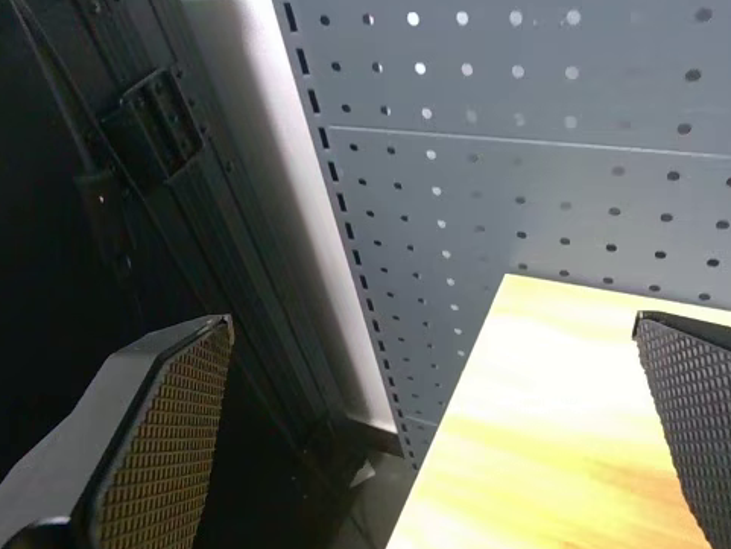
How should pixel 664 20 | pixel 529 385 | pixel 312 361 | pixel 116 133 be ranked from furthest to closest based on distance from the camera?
1. pixel 312 361
2. pixel 116 133
3. pixel 529 385
4. pixel 664 20

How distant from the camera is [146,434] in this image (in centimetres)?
7.0

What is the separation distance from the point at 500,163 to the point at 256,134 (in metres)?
0.332

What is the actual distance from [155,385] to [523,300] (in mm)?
360

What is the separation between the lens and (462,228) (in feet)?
1.459

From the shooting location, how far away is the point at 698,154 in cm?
31.2

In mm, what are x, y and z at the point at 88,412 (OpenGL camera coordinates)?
(-32, -16, -71)

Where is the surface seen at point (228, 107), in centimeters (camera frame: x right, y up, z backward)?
(-13.9, 17.2, -62.2)

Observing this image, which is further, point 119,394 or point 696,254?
point 696,254

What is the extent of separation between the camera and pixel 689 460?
3.41 inches

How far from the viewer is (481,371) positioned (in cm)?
37.3

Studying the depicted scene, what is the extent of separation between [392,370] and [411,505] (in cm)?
33.1

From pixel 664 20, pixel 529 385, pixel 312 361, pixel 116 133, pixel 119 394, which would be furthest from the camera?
pixel 312 361

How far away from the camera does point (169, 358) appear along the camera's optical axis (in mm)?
80

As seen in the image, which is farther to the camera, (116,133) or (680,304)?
(116,133)

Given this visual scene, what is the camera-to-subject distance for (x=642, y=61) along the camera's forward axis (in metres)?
0.292

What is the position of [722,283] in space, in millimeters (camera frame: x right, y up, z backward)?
(223, -6, -366)

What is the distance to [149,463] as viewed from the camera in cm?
7.1

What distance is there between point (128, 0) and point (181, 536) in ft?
1.728

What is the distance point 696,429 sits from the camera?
0.277 feet

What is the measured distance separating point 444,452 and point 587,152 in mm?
191

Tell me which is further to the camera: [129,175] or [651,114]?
[129,175]

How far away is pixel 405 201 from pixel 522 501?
0.762ft
